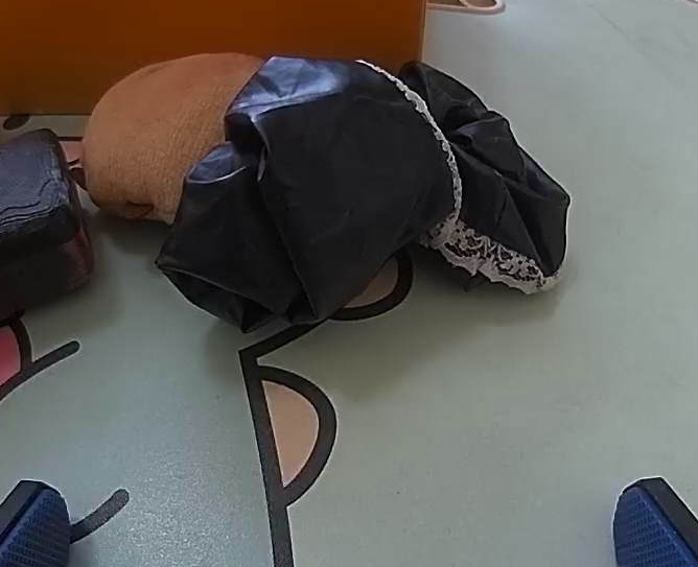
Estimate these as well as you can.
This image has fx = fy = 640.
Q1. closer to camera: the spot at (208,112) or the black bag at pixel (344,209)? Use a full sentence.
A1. Between the spot at (208,112) and the black bag at pixel (344,209), the one more in the foreground is the black bag at pixel (344,209).

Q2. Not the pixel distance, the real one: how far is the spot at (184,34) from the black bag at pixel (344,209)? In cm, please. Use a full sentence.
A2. The direct distance between the spot at (184,34) and the black bag at pixel (344,209) works out to 8.9 cm.

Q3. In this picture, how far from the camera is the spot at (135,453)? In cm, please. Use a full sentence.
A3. The distance between the lens and the spot at (135,453) is 12.1 cm.

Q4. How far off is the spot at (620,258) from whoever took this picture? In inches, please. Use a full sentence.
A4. From where the picture was taken, the spot at (620,258) is about 6.2 in away.

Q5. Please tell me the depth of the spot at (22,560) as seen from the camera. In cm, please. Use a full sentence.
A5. The spot at (22,560) lies at roughly 8.6 cm from the camera.

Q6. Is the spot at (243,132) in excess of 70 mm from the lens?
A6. Yep.

